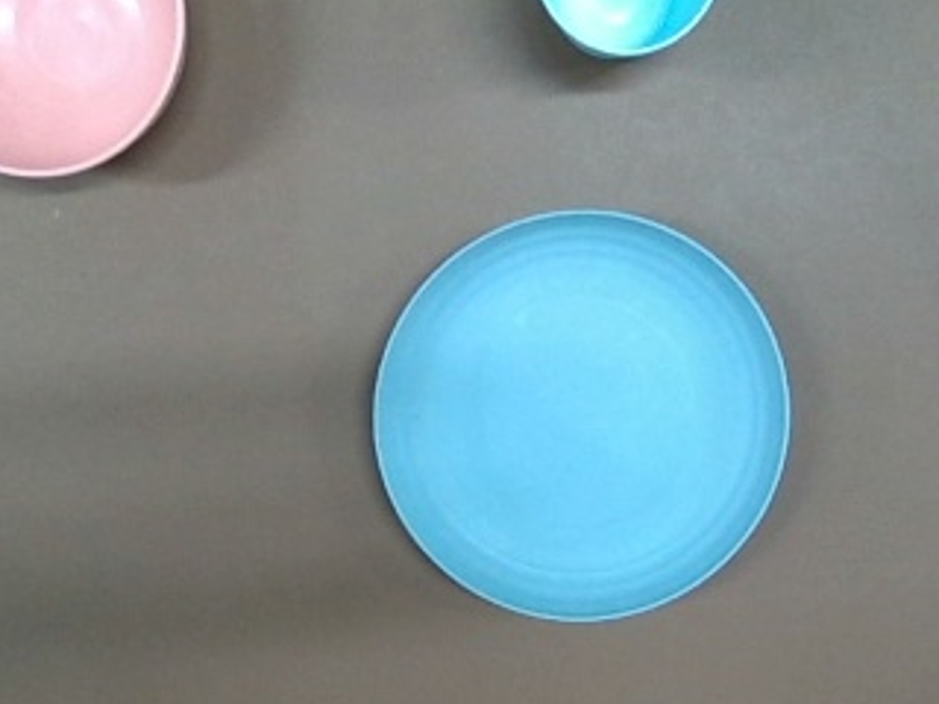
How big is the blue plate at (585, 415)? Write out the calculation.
Actual size ~ 20.3 cm
Edges: (374, 416), (790, 416)
Apparent size = 790 - 374 = 416 px
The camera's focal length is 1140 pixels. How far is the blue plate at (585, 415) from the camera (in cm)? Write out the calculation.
Depth = focal length * actual size / apparent size = 1140 * 20.3 / 416 = 55.6 cm
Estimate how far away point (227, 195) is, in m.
0.542
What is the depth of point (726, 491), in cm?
56.3
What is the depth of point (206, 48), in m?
0.526
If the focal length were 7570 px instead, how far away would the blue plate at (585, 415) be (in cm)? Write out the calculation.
Depth = focal length * actual size / apparent size = 7570 * 20.3 / 416 = 369.4 cm
